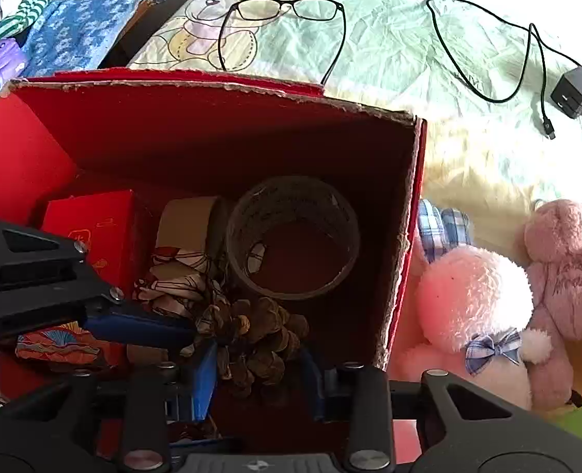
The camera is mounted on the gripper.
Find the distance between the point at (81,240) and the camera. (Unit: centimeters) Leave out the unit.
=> 25.2
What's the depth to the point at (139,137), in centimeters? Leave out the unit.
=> 25.9
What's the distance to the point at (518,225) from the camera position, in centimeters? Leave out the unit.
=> 29.1
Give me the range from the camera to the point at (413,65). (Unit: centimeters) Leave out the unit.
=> 37.7
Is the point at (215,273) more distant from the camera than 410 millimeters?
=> No
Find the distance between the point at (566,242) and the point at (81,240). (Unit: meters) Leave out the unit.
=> 0.351
